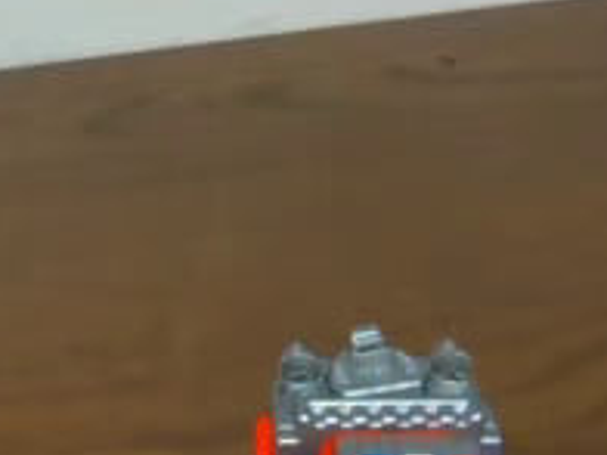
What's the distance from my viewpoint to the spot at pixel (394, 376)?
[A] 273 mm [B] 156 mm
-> [A]
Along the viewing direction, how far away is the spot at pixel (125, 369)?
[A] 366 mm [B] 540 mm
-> [A]
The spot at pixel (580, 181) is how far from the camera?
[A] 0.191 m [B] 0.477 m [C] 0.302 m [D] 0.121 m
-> [B]
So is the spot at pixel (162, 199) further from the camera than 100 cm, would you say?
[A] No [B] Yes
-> [A]
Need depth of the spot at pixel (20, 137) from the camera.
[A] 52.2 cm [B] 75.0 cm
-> [A]
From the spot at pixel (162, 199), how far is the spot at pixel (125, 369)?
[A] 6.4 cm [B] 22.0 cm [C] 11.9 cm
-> [C]
